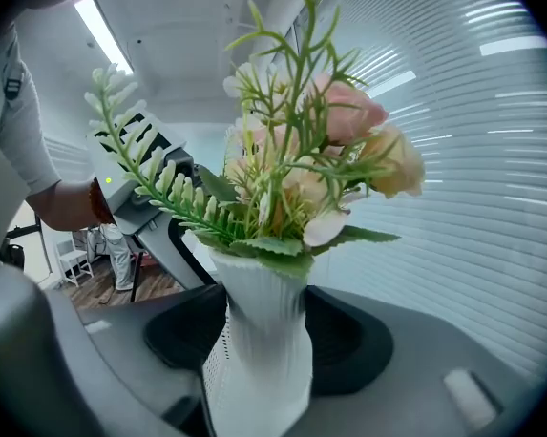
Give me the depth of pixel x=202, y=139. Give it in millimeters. about 2309 millimeters
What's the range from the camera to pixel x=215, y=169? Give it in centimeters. about 246.4 centimeters
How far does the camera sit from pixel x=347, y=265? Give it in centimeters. about 48.9 centimeters
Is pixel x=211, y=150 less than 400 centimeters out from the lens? yes
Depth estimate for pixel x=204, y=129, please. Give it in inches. about 90.1 inches
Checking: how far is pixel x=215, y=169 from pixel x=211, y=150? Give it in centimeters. about 37.1 centimeters
